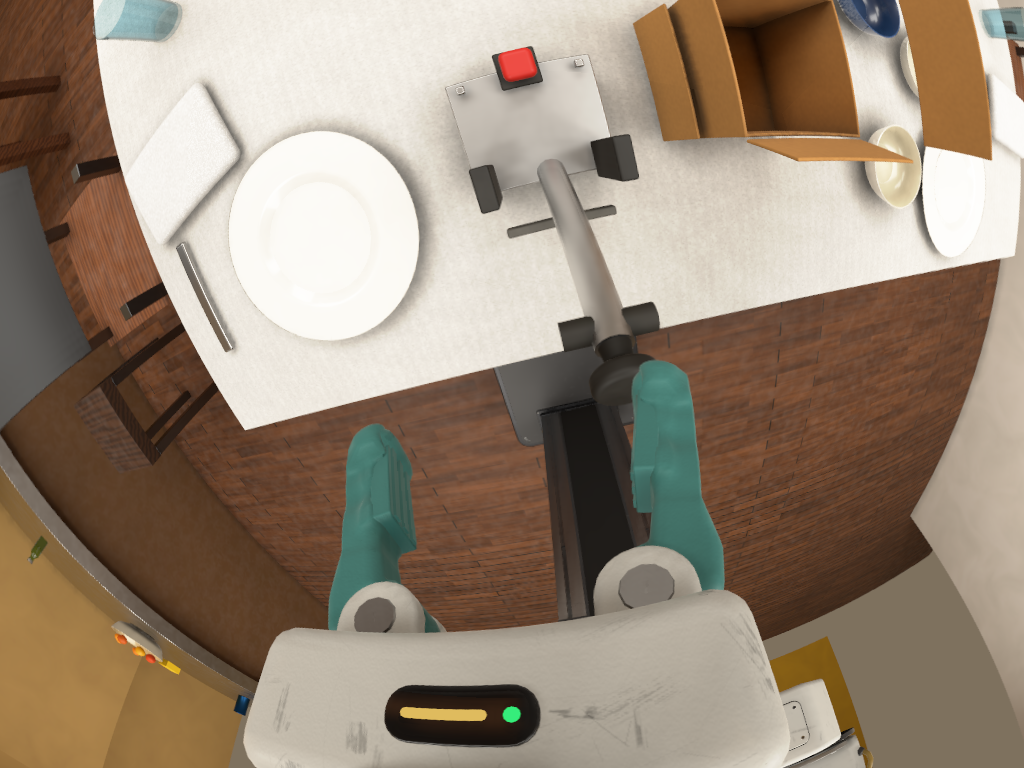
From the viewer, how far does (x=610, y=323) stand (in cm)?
19.3

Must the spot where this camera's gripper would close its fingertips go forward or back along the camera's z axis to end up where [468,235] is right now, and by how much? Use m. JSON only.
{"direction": "forward", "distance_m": 0.305}

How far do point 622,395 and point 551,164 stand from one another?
188 millimetres

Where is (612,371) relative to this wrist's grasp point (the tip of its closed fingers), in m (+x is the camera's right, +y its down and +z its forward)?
(0.044, -0.017, 0.052)

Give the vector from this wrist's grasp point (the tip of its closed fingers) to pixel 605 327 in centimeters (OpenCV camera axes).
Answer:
(4.6, -4.0, 7.0)

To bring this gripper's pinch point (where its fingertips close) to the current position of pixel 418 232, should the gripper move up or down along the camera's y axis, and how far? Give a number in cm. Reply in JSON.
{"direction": "up", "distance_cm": 17.6}

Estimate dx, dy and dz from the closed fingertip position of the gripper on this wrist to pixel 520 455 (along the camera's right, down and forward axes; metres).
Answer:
(0.034, 0.275, 1.465)

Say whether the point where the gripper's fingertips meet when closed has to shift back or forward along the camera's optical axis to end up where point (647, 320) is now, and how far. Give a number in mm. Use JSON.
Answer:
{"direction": "forward", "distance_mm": 72}

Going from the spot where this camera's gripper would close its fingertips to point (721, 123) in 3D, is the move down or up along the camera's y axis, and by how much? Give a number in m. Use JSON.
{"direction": "up", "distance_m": 0.235}

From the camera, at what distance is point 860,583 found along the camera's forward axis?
270.8 cm

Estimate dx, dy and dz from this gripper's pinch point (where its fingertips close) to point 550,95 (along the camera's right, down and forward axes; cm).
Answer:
(3.3, -26.1, 16.0)

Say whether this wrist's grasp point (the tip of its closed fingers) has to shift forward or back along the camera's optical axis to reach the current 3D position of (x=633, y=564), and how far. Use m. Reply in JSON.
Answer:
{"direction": "back", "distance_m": 0.061}

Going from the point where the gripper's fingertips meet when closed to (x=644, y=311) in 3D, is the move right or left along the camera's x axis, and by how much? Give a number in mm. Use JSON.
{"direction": "right", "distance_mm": 67}

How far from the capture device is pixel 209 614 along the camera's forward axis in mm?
1455

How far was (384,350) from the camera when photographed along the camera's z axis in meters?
0.503

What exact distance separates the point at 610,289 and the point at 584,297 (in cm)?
1.5

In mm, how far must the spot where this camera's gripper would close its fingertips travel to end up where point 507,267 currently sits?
356

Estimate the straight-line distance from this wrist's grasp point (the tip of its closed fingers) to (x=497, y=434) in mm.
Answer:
1421

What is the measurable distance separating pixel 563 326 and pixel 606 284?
3.4cm

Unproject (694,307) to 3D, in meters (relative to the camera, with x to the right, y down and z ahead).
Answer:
(0.233, -0.098, 0.469)
